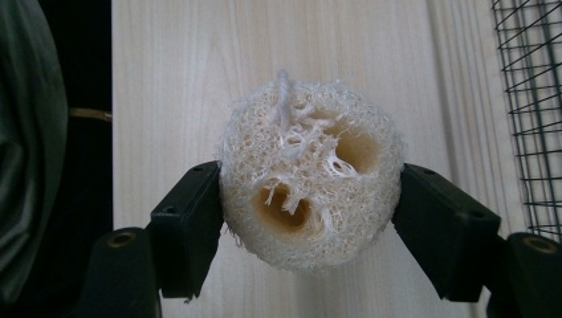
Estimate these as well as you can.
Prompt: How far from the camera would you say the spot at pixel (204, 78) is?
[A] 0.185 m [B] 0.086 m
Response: A

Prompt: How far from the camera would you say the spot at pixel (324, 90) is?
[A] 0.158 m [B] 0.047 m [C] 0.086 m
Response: C

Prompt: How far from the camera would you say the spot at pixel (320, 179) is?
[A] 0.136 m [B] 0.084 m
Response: B

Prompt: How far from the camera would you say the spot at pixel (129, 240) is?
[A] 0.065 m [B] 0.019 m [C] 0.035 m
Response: A

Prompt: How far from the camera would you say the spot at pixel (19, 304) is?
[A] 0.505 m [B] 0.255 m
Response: B

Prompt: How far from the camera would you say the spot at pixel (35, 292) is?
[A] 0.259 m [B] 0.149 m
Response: A

